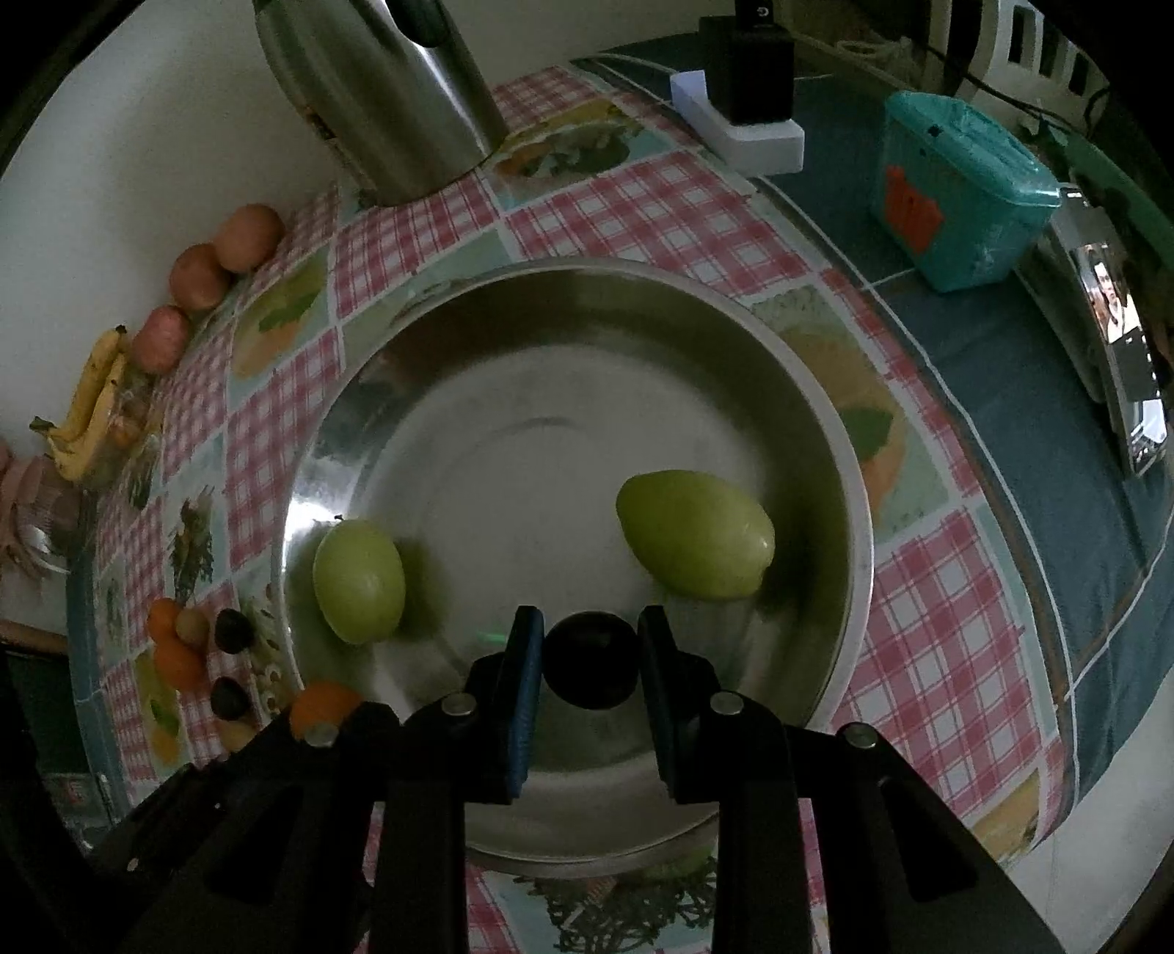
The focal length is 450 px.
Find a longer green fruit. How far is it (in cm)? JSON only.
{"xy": [695, 528], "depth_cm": 12.9}
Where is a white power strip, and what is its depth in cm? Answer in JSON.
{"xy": [768, 147], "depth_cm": 17.8}
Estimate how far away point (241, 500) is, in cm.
23.2
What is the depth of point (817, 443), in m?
0.131
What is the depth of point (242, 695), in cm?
19.2
